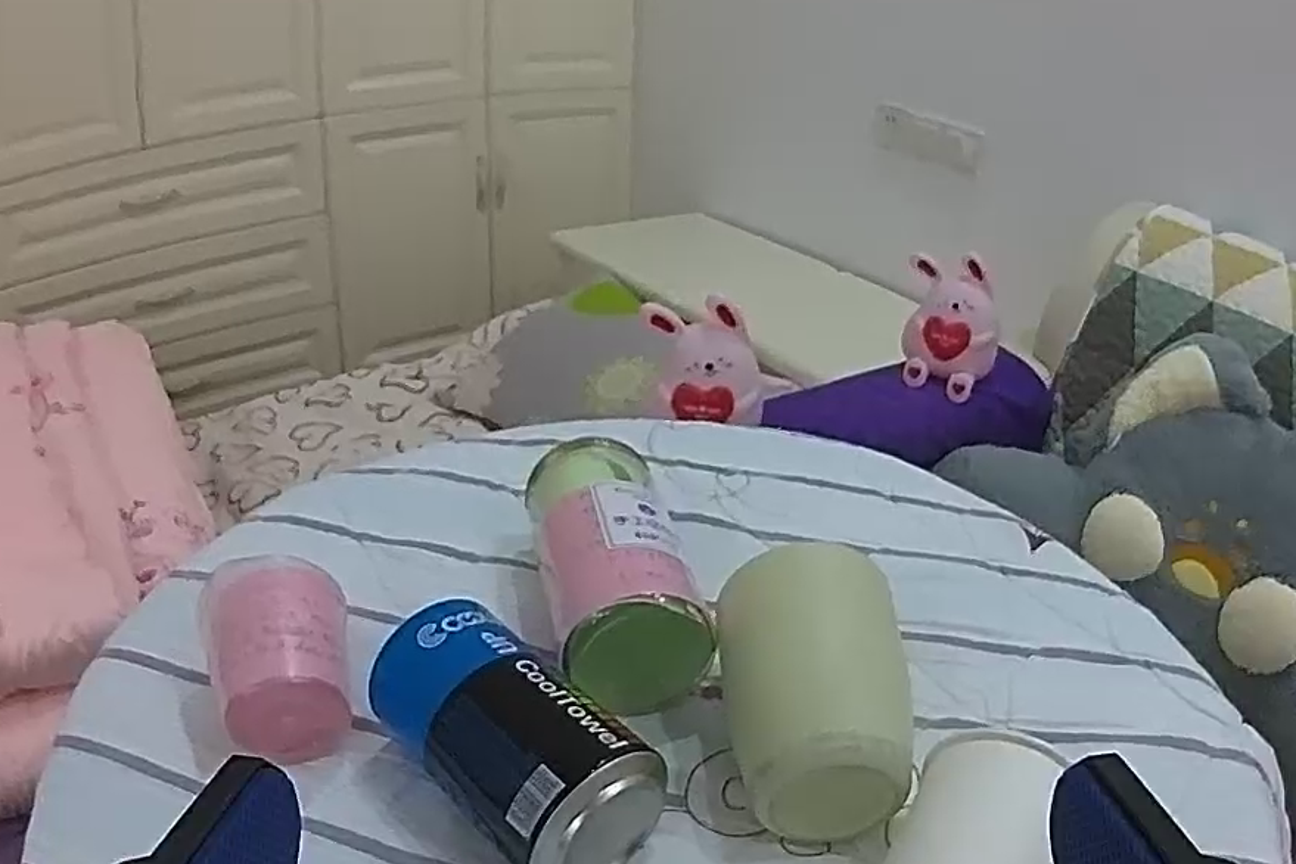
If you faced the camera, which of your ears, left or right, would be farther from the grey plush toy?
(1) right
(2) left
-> 1
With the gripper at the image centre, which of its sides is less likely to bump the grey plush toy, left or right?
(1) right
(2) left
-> 2
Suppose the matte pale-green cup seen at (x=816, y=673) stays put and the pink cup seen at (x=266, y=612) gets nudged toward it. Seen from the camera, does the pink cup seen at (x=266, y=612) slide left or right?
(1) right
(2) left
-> 1
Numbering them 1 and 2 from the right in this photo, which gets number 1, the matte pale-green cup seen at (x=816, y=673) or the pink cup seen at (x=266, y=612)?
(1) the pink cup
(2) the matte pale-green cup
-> 2
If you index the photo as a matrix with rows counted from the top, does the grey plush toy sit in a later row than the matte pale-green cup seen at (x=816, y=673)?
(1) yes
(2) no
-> 2
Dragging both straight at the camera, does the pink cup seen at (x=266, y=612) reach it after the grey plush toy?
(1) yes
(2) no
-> 2
